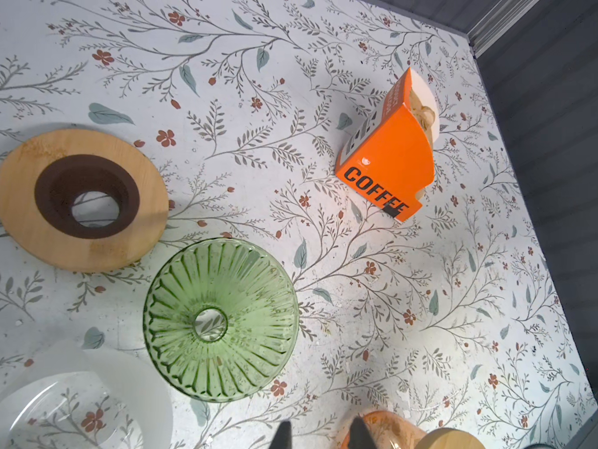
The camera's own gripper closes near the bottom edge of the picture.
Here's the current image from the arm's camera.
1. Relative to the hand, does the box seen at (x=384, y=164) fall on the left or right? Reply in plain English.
That's right.
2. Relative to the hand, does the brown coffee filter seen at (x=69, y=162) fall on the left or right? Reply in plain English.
That's left.
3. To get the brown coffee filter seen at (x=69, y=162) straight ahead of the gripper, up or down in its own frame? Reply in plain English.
It's up in the gripper's frame.
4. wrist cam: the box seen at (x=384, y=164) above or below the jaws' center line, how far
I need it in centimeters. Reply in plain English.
Estimate: 3.4cm up.
